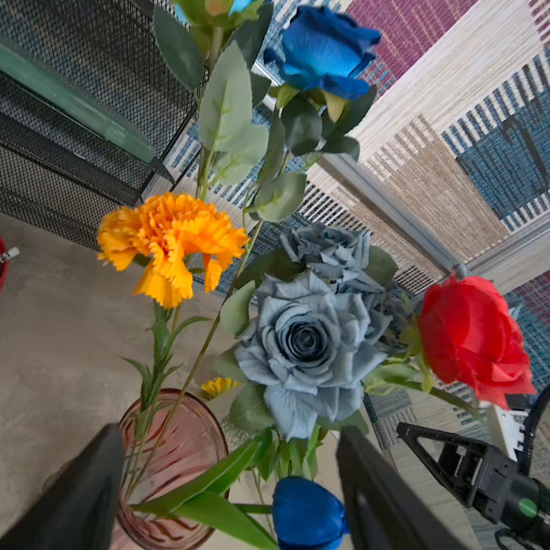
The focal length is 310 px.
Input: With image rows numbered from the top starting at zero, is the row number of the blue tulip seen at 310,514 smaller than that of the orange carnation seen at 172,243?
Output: no
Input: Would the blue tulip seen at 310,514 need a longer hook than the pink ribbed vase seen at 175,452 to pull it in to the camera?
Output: no
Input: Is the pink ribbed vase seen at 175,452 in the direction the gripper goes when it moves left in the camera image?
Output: yes
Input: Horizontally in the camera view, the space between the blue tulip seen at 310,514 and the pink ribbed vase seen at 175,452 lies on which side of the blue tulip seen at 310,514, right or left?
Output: left
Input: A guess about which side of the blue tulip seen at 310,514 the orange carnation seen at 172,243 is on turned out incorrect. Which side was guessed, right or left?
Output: right
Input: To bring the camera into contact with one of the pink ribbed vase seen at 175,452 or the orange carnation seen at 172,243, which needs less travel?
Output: the orange carnation
